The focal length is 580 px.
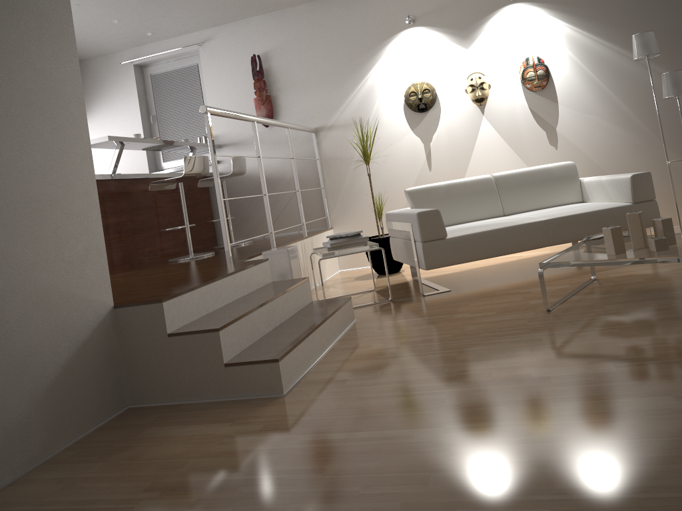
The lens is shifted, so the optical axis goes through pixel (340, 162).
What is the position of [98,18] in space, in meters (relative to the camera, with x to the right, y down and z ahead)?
(-2.31, -1.37, 5.56)

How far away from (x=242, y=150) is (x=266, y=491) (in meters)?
4.84

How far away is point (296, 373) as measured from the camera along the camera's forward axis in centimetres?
256

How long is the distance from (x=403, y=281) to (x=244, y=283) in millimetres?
1770

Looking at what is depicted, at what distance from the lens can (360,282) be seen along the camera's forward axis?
5.02m

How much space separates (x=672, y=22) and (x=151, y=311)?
4959 millimetres

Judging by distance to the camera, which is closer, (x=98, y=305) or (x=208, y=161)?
(x=98, y=305)

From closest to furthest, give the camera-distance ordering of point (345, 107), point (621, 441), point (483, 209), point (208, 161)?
point (621, 441)
point (483, 209)
point (208, 161)
point (345, 107)

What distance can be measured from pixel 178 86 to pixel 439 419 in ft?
18.0

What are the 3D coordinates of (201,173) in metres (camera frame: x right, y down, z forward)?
(-1.19, 0.10, 4.99)

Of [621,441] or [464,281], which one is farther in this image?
[464,281]

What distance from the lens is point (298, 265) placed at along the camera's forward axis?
4010mm

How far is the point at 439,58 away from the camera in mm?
5712

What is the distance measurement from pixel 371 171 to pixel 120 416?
148 inches

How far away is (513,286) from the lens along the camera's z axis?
3.81m

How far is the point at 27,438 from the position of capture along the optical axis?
207 cm

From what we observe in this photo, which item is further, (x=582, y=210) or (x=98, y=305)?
(x=582, y=210)

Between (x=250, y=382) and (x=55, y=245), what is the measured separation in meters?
0.97

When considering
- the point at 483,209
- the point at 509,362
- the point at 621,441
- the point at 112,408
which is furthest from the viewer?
the point at 483,209

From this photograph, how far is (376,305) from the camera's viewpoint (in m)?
3.91

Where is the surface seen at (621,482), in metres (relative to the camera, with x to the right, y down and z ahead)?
(0.66, 0.76, 1.38)

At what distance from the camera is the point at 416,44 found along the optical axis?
227 inches

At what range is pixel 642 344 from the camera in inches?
90.2
